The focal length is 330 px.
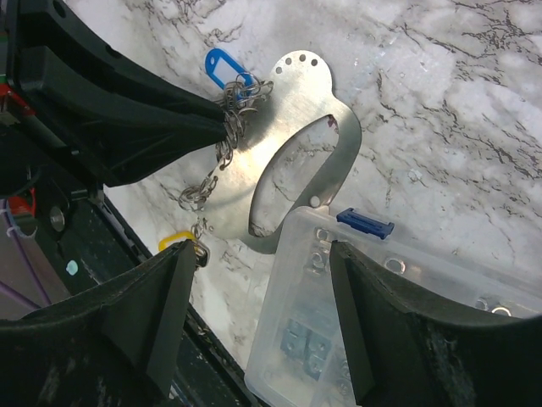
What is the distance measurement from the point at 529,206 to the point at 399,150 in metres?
0.071

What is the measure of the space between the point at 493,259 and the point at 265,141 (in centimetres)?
15.8

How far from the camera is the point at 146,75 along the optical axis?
201mm

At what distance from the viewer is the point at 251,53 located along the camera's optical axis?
0.770 feet

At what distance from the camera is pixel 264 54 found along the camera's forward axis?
23.0 centimetres

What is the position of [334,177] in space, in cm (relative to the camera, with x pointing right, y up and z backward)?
(4.0, 1.8, -21.8)

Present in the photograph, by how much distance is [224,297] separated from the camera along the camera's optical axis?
0.284m

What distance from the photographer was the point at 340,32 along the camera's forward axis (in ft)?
0.662

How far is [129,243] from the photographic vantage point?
34.8 cm

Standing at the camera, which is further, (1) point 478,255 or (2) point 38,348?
(1) point 478,255

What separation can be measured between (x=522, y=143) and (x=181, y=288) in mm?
177

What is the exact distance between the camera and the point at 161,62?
280mm

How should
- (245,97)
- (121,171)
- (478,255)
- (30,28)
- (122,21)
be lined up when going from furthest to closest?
(122,21)
(245,97)
(121,171)
(478,255)
(30,28)

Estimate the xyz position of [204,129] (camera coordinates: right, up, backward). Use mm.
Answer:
(-45, 50, -216)

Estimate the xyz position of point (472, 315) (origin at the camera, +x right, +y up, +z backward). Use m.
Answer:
(0.039, -0.021, -0.064)

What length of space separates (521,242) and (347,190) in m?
0.097

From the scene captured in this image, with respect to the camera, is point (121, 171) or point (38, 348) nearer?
point (38, 348)

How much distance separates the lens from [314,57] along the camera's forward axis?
0.695 feet

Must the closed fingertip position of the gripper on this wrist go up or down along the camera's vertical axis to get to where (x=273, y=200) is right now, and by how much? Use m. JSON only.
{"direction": "up", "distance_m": 0.023}

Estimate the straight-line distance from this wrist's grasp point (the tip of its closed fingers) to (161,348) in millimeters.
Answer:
59

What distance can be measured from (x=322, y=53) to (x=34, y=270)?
469mm

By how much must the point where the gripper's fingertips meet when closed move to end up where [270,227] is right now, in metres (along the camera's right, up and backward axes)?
(0.004, 0.003, -0.100)

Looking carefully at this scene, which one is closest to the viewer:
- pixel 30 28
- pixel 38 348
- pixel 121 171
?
pixel 38 348

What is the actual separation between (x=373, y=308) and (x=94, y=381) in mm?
66

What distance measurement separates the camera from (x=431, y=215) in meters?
0.191

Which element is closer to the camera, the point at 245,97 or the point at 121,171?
the point at 121,171

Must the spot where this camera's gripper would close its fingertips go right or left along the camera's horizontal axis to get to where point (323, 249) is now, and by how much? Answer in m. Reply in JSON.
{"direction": "right", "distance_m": 0.035}
